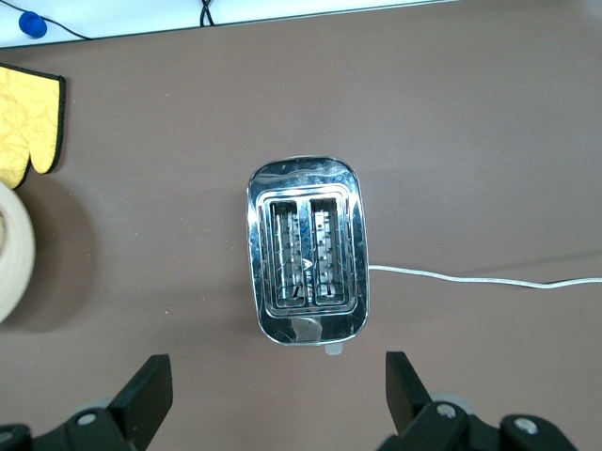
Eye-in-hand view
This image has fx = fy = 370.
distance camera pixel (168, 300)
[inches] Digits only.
26
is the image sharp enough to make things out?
yeah, it's reasonably clear and the main things are easy to make out.
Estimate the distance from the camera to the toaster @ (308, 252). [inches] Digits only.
19
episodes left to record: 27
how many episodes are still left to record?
there are 27 episodes left to record.
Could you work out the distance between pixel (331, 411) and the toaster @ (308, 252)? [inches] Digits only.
14
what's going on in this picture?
a shiny two-slot toaster with a white cord sits on a brownish-grey surface, with black gripper parts at the bottom and a yellow mitt with dark trim and a round white object at the left edge.
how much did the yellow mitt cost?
i can't tell its price from a photo.
